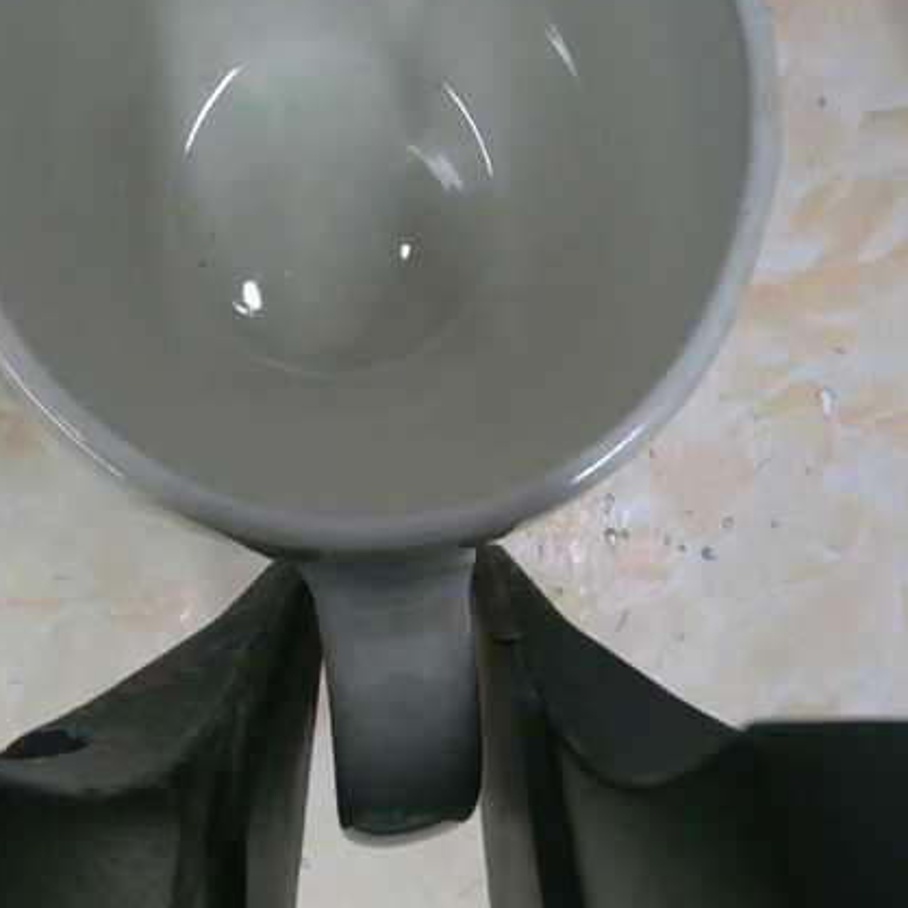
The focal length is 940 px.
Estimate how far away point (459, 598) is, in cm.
10.3
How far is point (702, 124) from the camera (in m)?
0.10
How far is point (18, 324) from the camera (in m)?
0.08
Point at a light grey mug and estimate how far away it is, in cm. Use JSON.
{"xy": [350, 146], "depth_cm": 15.6}
